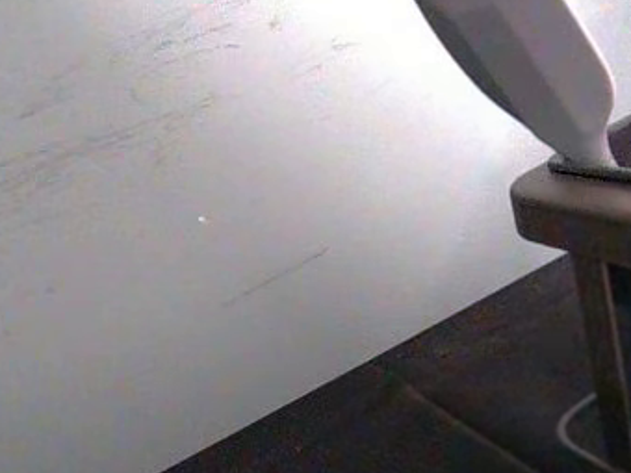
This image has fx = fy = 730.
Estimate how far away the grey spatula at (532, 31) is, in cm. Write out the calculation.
Physical span: about 2.4 cm
Opposite edges: (468, 73), (568, 9)
Span in the image = sqrt((568 - 468)^2 + (73 - 9)^2) = 119 px
Depth = focal length * physical span / span in the image = 730 * 2.4 / 119 = 14.7 cm
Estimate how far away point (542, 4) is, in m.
0.14
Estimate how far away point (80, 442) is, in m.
0.73
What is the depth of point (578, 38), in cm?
15.0
